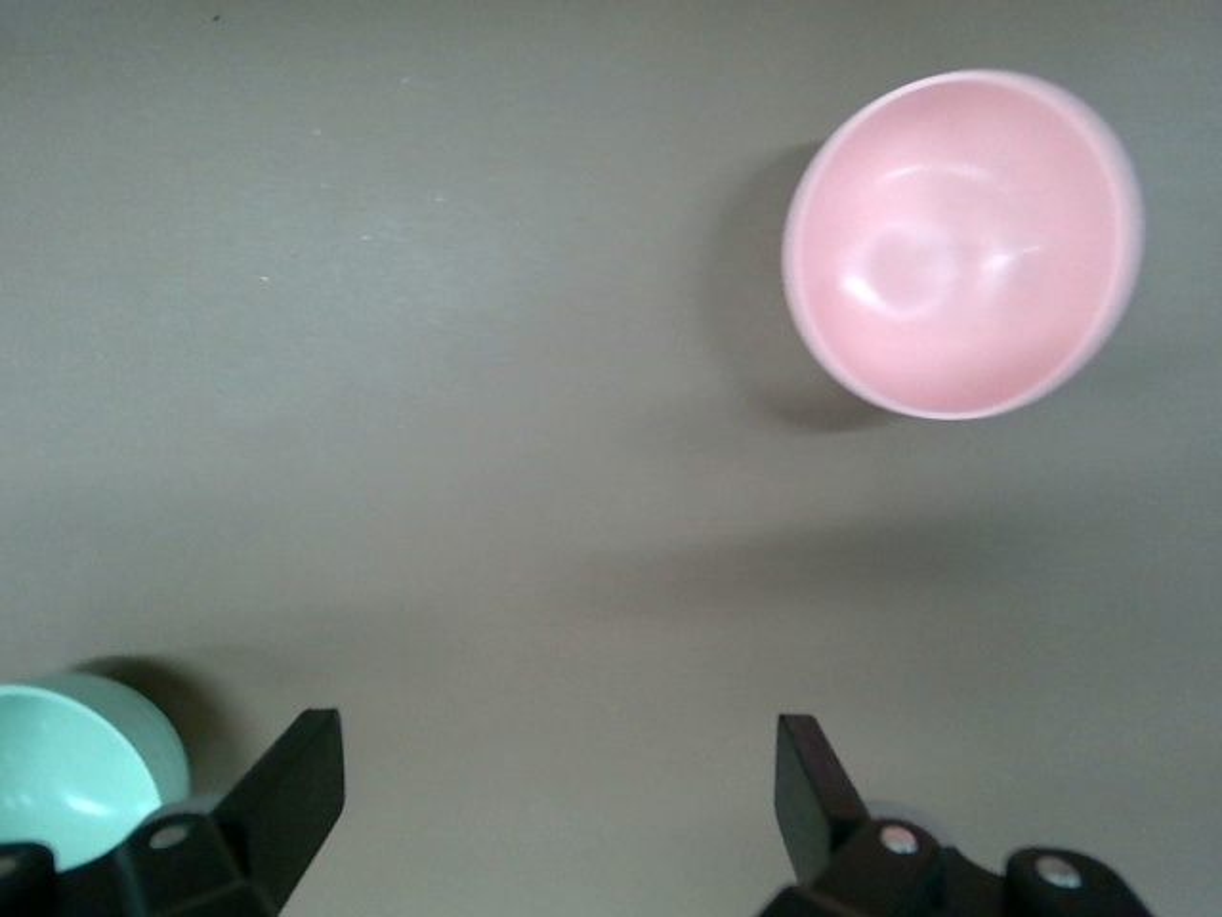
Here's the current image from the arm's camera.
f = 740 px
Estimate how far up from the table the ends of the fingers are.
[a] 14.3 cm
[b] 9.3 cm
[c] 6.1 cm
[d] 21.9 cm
d
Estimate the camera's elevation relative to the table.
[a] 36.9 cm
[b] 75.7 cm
a
